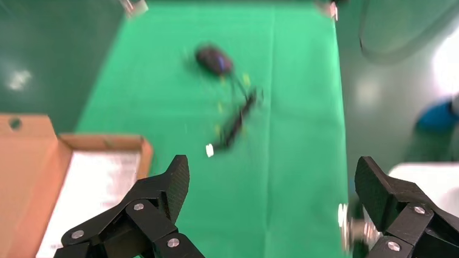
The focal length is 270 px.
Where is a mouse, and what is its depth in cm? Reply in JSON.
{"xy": [213, 59], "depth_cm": 59.8}
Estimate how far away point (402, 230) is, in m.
0.09
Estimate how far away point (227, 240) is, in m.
0.45
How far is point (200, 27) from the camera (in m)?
0.69
